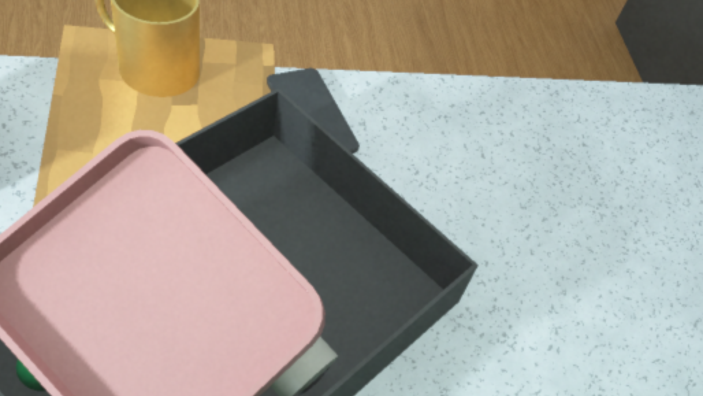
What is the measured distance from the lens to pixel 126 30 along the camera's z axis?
872 millimetres

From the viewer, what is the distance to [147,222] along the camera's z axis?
26.62 inches

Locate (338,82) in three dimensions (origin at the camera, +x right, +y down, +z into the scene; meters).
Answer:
(-0.015, -0.147, 1.004)

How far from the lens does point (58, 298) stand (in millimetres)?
662

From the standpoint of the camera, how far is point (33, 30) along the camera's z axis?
189.9 centimetres

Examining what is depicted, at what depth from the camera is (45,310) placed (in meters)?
0.66

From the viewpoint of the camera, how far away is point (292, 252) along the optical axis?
0.83 metres

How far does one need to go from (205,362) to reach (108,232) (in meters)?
0.14

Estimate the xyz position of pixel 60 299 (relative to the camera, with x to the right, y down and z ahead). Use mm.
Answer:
(-238, 85, 662)

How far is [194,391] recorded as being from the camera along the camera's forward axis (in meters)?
0.63

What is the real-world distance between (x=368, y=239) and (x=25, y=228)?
1.125 feet

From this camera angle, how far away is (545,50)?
85.99 inches
